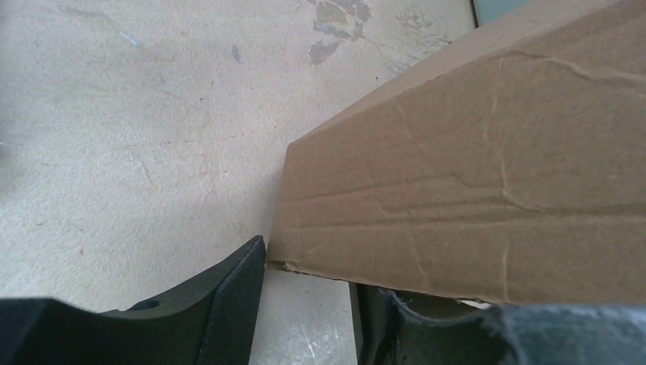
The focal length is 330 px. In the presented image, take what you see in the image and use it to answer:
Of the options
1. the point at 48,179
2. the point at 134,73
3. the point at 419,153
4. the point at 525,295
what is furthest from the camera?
the point at 134,73

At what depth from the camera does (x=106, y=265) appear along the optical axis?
0.129 meters

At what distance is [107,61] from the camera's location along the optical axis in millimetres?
150

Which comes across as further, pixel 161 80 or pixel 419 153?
pixel 161 80

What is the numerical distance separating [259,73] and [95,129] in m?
0.091

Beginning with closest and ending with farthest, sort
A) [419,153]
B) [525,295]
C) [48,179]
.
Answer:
1. [525,295]
2. [419,153]
3. [48,179]

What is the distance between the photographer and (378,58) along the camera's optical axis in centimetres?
26.0

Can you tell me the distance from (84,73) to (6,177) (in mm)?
53

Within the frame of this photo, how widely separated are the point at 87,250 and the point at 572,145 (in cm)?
15.9

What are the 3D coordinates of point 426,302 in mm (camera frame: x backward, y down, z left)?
(-75, 27, -23)

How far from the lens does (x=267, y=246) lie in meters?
0.168

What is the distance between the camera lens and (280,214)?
15.3cm

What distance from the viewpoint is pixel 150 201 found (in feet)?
0.472

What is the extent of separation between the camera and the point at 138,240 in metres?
0.138

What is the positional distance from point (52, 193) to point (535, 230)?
161mm

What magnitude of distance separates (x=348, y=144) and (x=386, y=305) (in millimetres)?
60

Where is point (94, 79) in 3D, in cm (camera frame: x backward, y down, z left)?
(-14.5, -4.7, 10.4)

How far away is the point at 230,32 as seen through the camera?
19.0 cm

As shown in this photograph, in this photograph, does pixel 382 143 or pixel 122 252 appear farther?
pixel 122 252

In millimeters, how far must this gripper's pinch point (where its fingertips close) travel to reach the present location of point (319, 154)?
39

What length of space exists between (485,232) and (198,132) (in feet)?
0.462

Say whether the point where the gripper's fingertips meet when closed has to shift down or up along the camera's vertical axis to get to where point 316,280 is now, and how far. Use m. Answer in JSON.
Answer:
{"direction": "down", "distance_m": 0.027}

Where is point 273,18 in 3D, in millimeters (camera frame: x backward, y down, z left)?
(-211, -108, 35)

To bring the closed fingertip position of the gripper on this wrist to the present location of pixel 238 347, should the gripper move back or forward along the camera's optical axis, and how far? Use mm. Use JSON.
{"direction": "back", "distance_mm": 48}

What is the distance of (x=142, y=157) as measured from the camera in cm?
14.7

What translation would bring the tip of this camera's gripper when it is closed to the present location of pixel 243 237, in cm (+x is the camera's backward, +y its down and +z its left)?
(-1.4, 0.2, 3.4)

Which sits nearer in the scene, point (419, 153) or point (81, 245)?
point (419, 153)
